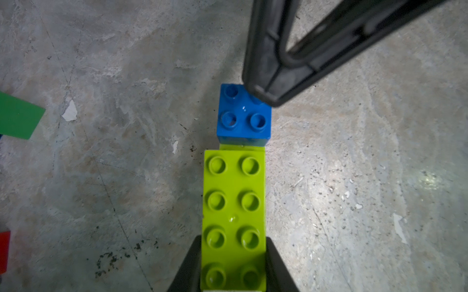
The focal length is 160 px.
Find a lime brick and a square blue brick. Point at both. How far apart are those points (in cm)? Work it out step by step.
Lime brick: pixel (233, 232), depth ≈ 7.9 cm
Square blue brick: pixel (244, 114), depth ≈ 9.7 cm
Gap in the image plane ≈ 5.7 cm
Depth gap = 9.7 - 7.9 = 1.8 cm
Straight-line distance = √(gap in the image plane² + depth gap²) = √(5.7² + 1.8²) = 6.0 cm
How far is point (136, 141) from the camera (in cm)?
15.6
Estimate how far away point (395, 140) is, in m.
0.150
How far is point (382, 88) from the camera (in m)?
0.159
